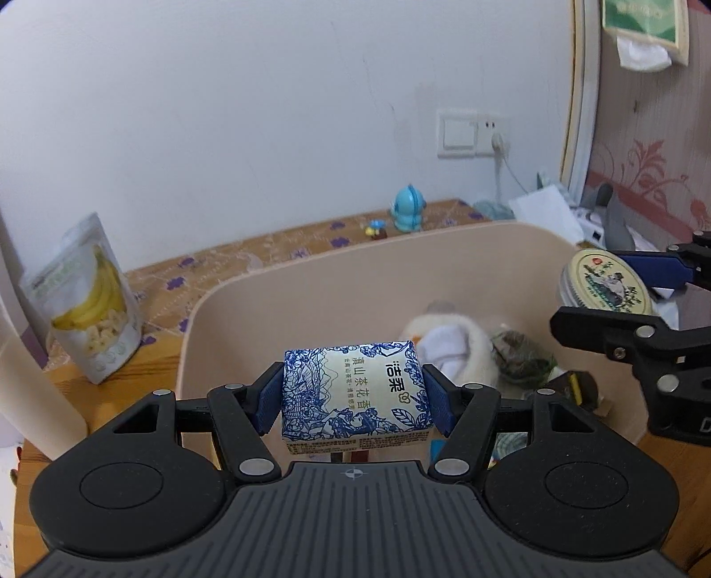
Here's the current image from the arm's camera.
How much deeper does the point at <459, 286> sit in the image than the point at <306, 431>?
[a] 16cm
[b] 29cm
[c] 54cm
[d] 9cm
[a]
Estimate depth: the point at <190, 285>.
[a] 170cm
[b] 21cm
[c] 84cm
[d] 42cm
[d]
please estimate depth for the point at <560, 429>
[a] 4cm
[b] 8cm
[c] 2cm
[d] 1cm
[b]
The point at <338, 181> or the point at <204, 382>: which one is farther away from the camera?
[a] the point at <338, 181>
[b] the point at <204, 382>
[a]
